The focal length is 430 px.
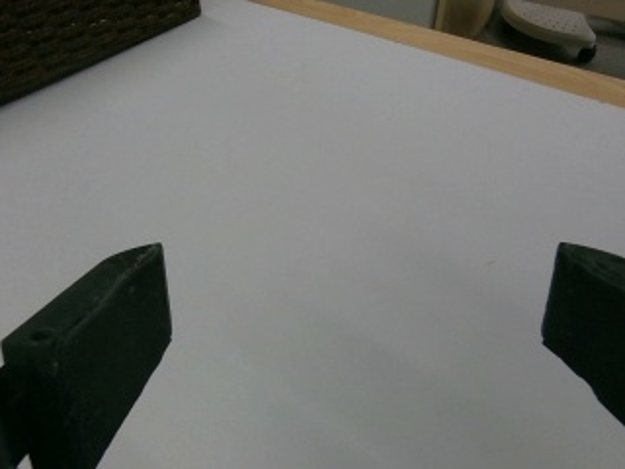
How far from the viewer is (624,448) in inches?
7.05

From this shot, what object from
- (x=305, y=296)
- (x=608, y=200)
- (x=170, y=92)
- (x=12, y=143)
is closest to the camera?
(x=305, y=296)

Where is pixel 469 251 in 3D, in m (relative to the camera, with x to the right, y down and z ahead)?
(0.094, 0.010, 0.253)

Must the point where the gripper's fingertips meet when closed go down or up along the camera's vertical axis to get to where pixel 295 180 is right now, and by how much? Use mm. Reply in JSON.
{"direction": "up", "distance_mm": 44}

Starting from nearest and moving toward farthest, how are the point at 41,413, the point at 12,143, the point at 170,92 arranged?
the point at 41,413
the point at 12,143
the point at 170,92

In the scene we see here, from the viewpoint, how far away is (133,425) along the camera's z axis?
19.2 cm

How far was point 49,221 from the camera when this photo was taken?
0.919 ft

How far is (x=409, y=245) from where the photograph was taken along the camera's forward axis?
25.8 cm

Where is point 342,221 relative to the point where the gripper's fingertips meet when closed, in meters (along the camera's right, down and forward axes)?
(0.009, -0.015, 0.160)

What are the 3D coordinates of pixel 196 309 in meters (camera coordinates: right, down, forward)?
(-0.063, 0.041, 0.232)

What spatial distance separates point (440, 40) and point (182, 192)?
35.8 cm

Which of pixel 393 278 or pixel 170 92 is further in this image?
pixel 170 92

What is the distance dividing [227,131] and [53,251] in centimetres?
15.2

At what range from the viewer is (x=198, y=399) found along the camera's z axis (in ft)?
0.654

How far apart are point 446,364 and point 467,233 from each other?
91 mm

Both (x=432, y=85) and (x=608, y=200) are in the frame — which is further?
(x=432, y=85)

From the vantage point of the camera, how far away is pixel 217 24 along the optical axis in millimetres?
480

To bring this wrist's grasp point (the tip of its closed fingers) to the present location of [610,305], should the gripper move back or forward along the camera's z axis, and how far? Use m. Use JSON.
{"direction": "back", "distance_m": 0.035}

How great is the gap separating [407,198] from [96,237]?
20.2cm

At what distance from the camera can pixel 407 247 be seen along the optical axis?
0.257 m

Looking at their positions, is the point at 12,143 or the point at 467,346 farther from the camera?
the point at 12,143

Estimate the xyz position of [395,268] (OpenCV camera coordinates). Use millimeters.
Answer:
(48, 20, 246)

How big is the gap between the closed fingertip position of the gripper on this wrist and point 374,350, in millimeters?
115

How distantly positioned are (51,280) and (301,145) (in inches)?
7.46

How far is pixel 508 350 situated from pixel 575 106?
24.9cm

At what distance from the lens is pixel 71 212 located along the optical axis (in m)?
0.285

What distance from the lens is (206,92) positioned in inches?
15.07
